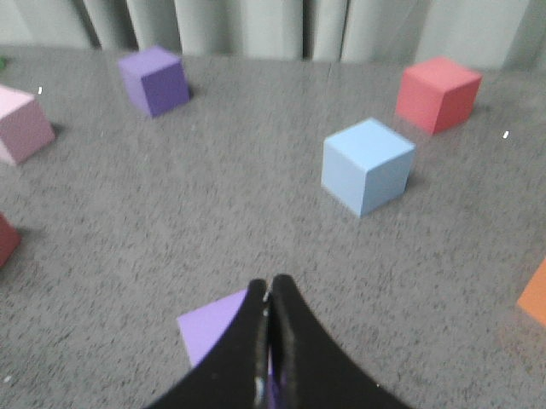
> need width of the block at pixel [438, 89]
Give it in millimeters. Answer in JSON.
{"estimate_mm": 91}
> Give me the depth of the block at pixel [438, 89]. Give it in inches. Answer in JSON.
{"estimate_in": 18.1}
